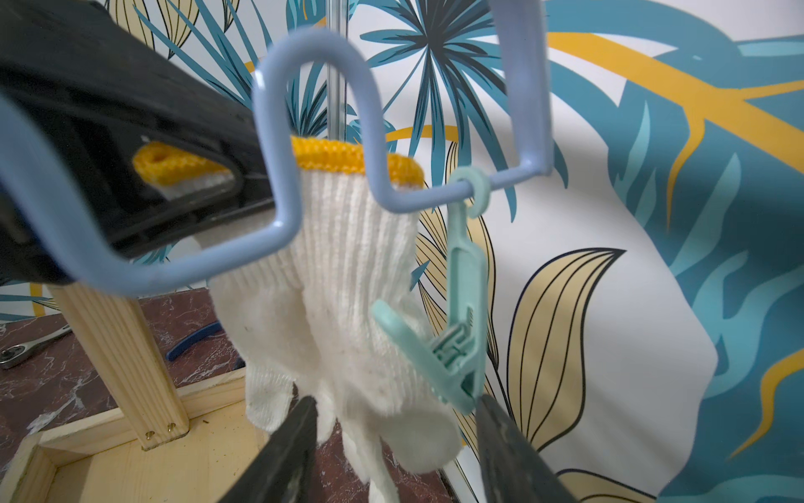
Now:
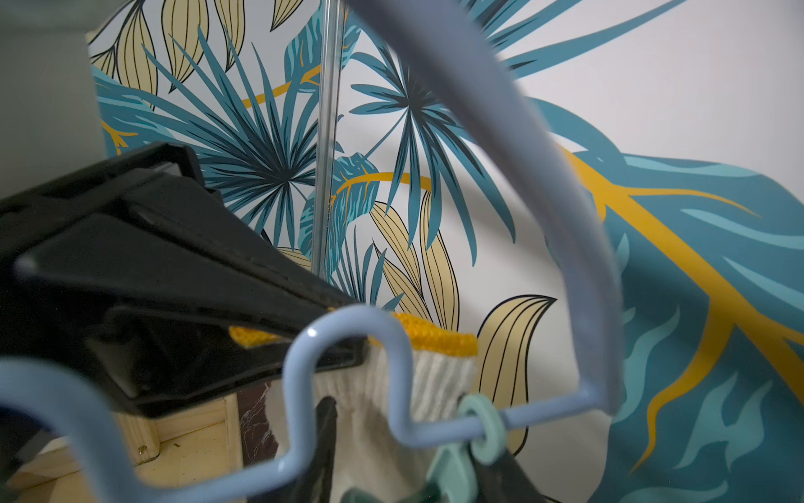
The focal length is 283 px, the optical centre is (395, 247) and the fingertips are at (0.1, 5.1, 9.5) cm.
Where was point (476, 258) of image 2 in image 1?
[516, 212]
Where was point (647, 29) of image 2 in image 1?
out of view
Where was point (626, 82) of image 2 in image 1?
out of view
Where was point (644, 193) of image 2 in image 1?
[770, 93]
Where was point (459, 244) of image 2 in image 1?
[494, 198]
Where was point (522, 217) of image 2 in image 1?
[577, 153]
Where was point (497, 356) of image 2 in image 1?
[545, 318]
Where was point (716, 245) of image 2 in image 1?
out of view
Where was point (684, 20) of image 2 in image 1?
out of view
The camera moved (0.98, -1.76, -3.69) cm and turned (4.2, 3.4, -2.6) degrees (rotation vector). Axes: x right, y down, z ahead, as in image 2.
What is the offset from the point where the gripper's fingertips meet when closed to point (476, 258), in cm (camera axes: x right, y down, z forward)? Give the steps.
Same point in image 1: (516, 212)
Lens distortion: small
Corrected for the turn = (516, 212) rotated by (-4.2, -3.4, 2.6) degrees = (497, 238)
Disparity in x = 497 − 476 = 21 px
Pixels from centre = 497 − 395 = 102 px
Depth = (focal length × move right − pixels from centre × move ahead) ÷ disparity = (283 × 0.98 − 102 × (-3.69)) ÷ 21 = (277.34 − (-376.38)) ÷ 21 = 653.72 ÷ 21 = 31.1 cm
Right of the camera = (x − centre x) × depth ÷ focal length = (476 − 395) × 31.1 ÷ 283 = 8.9 cm
Down from the camera = (y − centre y) × depth ÷ focal length = (258 − 247) × 31.1 ÷ 283 = 1.2 cm
Offset = (right, down, depth) − fingertips = (8.9, 1.2, 31.1) − (0.1, 5.1, 9.5) = (8.8, -3.9, 21.6) cm
If I closed now, would that point be between the fingertips? no
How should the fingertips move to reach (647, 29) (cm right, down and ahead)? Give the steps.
Same point in image 1: out of view, so can't triangulate
Depth by eye ≈ 18.5 cm
Right of the camera ≈ 16.6 cm
Down from the camera ≈ -13.3 cm
Offset = (right, down, depth) − fingertips = (16.6, -13.3, 18.5) − (0.1, 5.1, 9.5) = (16.5, -18.4, 9.0) cm
If I closed now, would that point be between the fingertips? no
